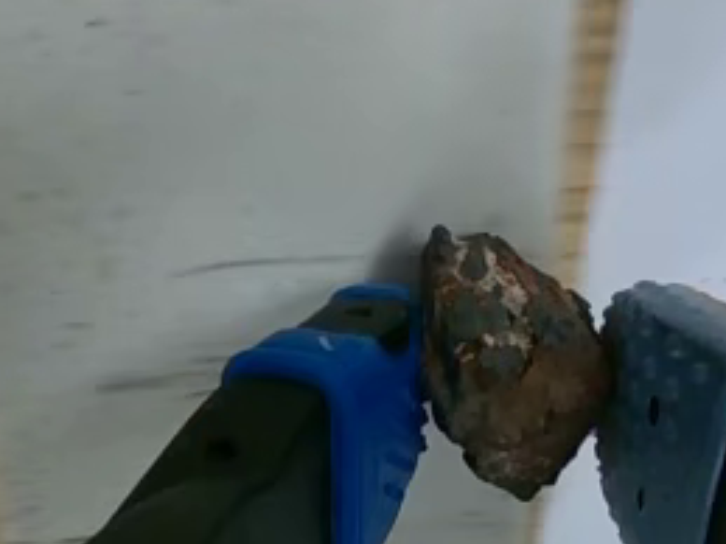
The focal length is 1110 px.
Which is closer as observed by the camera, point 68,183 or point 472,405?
point 68,183

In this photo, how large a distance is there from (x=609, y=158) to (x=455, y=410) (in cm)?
3.4

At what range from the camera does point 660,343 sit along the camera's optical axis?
119 mm

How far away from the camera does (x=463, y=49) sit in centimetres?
10.2

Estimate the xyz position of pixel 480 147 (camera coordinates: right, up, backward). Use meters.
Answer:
(0.011, 0.012, -0.106)

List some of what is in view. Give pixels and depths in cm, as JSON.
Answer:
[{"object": "streak plate", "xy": [217, 71], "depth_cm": 10.1}, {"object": "mineral", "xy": [508, 360], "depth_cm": 12.2}]

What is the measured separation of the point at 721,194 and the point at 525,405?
0.107 ft

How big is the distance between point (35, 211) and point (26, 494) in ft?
0.11

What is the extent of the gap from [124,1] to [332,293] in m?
0.04

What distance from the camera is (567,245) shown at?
0.12 meters

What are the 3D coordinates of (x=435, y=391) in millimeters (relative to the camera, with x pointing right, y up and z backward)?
(9, -14, -131)

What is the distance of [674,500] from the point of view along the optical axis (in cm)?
11.8

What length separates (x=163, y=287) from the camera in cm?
11.0

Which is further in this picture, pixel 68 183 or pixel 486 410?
pixel 486 410

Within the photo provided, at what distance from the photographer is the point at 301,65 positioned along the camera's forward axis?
0.10 meters

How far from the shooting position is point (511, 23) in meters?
0.10

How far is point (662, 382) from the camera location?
4.67 inches
